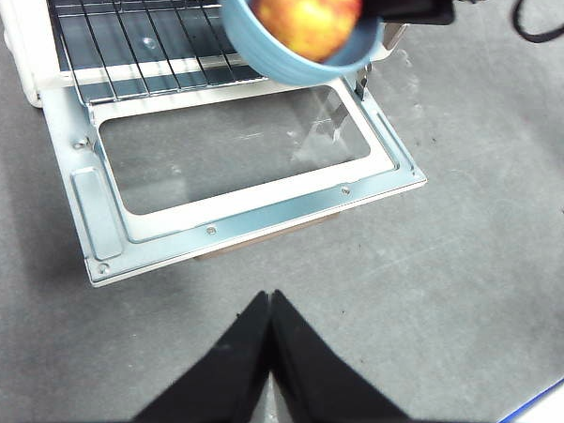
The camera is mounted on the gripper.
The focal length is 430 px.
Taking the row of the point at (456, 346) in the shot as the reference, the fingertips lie above it.
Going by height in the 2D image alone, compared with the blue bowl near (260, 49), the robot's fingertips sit lower.
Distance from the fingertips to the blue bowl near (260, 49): 7.9 inches.
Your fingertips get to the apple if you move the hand 1.0 inches right, 3.5 inches up and 7.7 inches forward.
